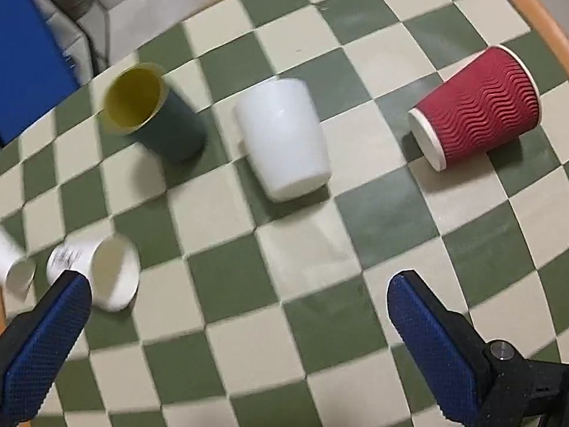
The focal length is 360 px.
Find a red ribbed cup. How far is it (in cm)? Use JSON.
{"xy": [477, 115], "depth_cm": 24.2}
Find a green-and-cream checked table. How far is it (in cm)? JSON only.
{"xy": [353, 251], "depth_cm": 30.6}
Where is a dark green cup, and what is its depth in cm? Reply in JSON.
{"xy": [153, 121], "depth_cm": 30.1}
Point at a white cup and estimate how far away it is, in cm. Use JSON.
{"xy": [285, 139], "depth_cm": 29.3}
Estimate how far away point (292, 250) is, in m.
0.33
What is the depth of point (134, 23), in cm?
94.1
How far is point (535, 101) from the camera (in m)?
0.22
